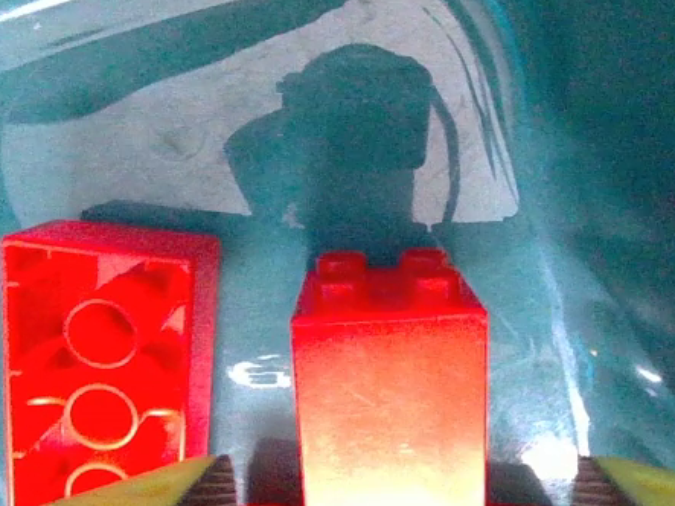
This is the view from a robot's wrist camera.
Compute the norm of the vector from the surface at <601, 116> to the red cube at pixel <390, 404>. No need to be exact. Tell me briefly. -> Roughly 6 centimeters.
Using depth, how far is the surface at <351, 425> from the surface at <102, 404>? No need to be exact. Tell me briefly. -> That's roughly 4 centimeters.
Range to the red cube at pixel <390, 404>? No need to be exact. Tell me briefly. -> Depth: 10 centimeters.
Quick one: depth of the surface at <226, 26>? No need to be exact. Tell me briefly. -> The depth is 11 centimeters.
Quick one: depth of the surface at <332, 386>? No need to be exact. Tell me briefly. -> Roughly 10 centimeters.
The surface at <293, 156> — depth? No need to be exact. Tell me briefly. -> About 12 centimeters from the camera.
